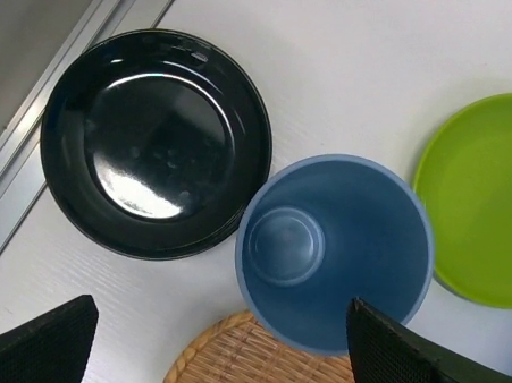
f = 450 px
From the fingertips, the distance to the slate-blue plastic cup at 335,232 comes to 16.5 cm.
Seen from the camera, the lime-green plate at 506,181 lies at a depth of 31.8 cm.
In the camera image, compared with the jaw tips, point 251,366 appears lower.
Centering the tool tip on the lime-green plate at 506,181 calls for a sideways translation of 19.9 cm right.
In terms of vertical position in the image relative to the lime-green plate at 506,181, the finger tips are further down.
